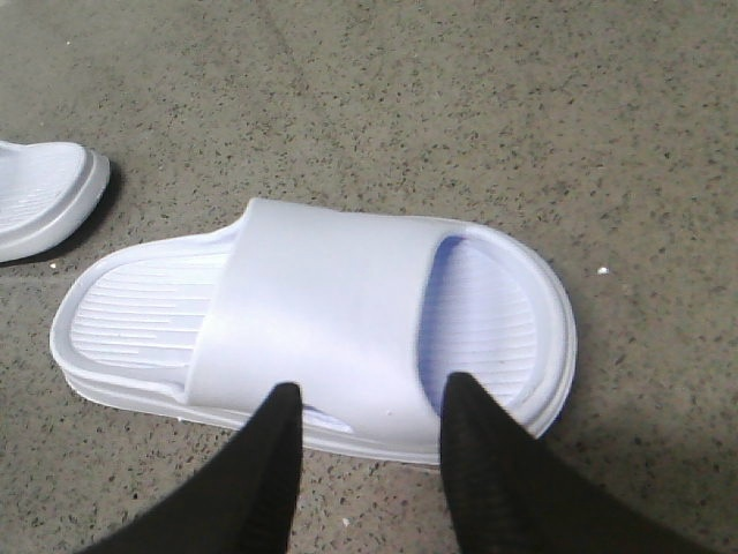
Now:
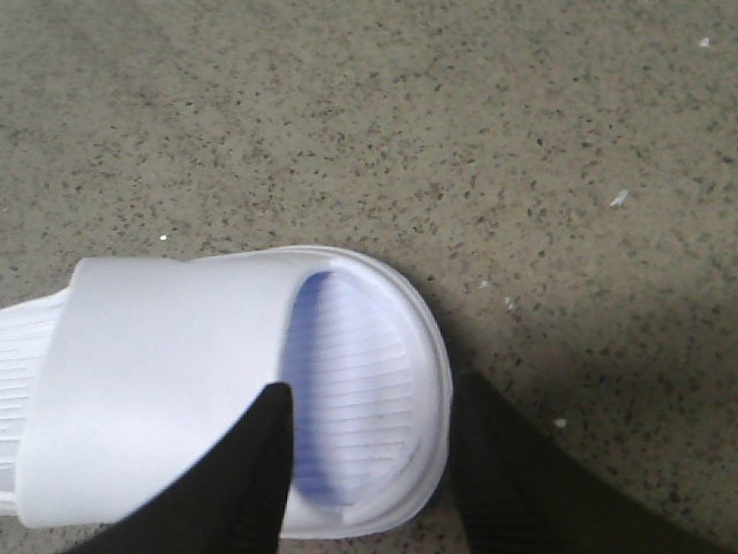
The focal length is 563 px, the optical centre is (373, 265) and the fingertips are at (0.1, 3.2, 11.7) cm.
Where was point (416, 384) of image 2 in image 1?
[540, 336]
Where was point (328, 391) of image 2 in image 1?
[453, 337]
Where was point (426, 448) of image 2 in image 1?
[548, 385]
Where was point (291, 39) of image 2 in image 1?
[434, 51]
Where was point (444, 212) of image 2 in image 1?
[569, 207]
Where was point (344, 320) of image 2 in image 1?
[472, 281]
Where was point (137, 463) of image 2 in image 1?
[292, 358]
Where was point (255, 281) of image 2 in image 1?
[403, 231]
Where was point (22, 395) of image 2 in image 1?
[171, 313]
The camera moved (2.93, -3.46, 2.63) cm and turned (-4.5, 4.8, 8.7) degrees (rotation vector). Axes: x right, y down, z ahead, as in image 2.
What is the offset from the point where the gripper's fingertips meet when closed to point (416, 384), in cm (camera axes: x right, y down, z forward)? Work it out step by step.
Same point in image 1: (540, 336)
Lens distortion: small
Corrected for the turn = (540, 336) rotated by (4.5, -4.8, -8.7) degrees = (494, 269)
Shift in y = 269 − 384 = -115 px
Pixels from centre = 269 − 265 = 4 px
Depth = (focal length × move down − pixels from centre × move ahead) / shift = (563 × (-3.46) − 4 × 2.63) / (-115) = (-1947.98 − 10.52) / (-115) = -1958.5 / (-115) = 17.0 cm
Right of the camera = (x − centre x) × depth / focal length = (416 − 373) × 17.0 / 563 = 1.3 cm
Down from the camera = (y − centre y) × depth / focal length = (384 − 265) × 17.0 / 563 = 3.6 cm
Offset = (right, down, depth) − fingertips = (1.3, 3.6, 17.0) − (0.1, 3.2, 11.7) = (1.2, 0.4, 5.3) cm
Between the fingers? no
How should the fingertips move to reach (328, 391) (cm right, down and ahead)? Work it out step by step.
Same point in image 1: (453, 337)
Lens distortion: small
Corrected for the turn = (453, 337) rotated by (4.5, -4.8, -8.7) degrees = (412, 283)
Shift in y = 283 − 391 = -108 px
Pixels from centre = 283 − 265 = 18 px
Depth = (focal length × move down − pixels from centre × move ahead) / shift = (563 × (-3.46) − 18 × 2.63) / (-108) = (-1947.98 − 47.34) / (-108) = -1995.32 / (-108) = 18.5 cm
Right of the camera = (x − centre x) × depth / focal length = (328 − 373) × 18.5 / 563 = -1.5 cm
Down from the camera = (y − centre y) × depth / focal length = (391 − 265) × 18.5 / 563 = 4.1 cm
Offset = (right, down, depth) − fingertips = (-1.5, 4.1, 18.5) − (0.1, 3.2, 11.7) = (-1.6, 0.9, 6.8) cm
Between the fingers? no
